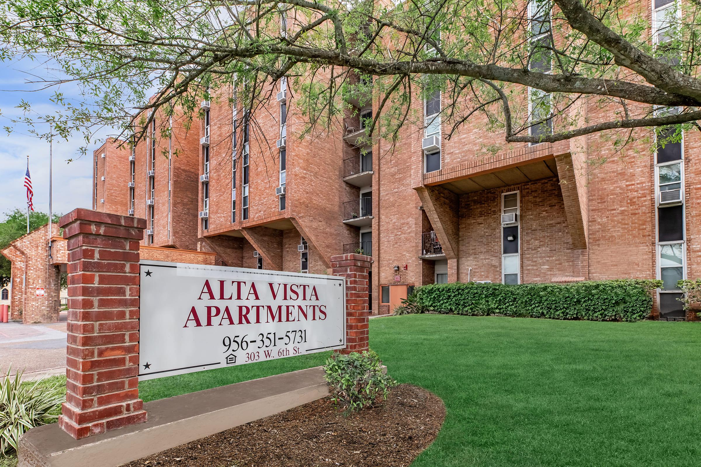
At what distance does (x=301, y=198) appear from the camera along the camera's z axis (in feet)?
68.7

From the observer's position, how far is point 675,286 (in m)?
13.7

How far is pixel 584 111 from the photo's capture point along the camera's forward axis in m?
14.8

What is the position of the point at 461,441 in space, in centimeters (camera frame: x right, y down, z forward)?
(101, 189, 353)

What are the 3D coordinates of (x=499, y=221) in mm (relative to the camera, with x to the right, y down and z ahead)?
(6665, -555, 17406)

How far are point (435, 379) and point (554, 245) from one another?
12.5 m

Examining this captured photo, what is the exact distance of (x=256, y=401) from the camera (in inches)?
149

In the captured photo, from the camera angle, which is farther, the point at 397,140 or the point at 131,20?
the point at 397,140

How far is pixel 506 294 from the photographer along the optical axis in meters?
15.3

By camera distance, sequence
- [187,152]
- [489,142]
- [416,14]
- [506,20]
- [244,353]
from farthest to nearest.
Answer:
[187,152], [489,142], [506,20], [416,14], [244,353]

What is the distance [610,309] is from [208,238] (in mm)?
23334

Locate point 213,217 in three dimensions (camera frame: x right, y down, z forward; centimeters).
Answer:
(-911, -108, 2592)

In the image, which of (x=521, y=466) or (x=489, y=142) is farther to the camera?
(x=489, y=142)

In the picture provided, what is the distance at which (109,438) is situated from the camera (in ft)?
8.99

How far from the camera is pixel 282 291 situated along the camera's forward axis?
433 centimetres

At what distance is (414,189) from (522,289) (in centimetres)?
664

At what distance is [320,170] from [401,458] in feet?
65.5

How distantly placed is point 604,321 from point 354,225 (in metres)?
13.8

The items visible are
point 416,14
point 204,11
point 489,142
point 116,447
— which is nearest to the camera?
point 116,447

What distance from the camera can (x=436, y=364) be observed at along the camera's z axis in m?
6.55

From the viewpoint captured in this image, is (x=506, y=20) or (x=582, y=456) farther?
(x=506, y=20)

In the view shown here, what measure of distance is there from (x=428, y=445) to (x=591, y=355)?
4910mm

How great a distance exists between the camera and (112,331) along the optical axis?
2879 millimetres
